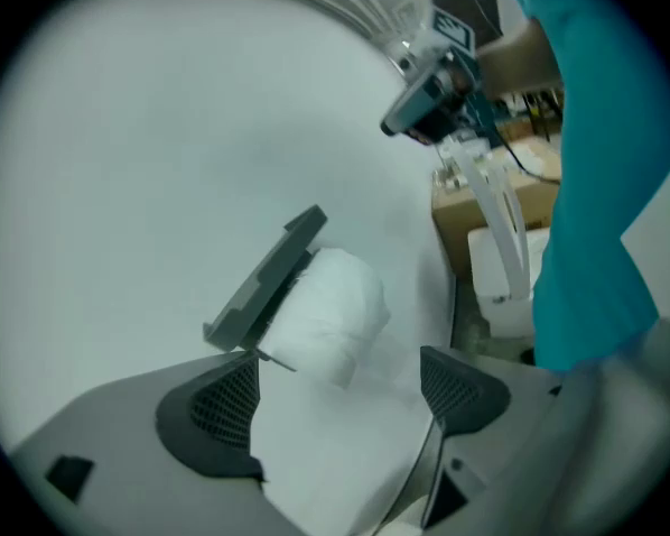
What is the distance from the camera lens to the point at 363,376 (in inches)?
11.77

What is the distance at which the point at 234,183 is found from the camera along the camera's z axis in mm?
201

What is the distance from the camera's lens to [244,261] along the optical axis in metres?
0.201

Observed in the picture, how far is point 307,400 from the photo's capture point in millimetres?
223

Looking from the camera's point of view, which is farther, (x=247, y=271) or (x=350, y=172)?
(x=350, y=172)

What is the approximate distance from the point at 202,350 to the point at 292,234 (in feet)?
0.541

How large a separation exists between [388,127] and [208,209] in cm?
24.0

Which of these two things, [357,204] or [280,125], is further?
[357,204]

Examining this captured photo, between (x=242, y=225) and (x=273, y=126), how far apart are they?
21.1 cm

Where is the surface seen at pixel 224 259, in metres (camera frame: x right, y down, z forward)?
(-0.133, -0.010, 0.185)

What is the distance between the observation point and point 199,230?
0.169m

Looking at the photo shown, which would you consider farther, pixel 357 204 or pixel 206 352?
pixel 357 204

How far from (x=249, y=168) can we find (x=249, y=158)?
0.063 feet

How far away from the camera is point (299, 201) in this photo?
0.268 meters

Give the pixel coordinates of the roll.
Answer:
(326,315)

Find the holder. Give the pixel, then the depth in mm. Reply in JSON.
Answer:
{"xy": [270, 280], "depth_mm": 134}

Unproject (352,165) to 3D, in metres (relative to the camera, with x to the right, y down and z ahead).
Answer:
(0.041, -0.258, 0.384)

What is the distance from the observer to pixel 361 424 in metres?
0.282

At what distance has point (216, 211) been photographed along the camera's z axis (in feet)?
0.603
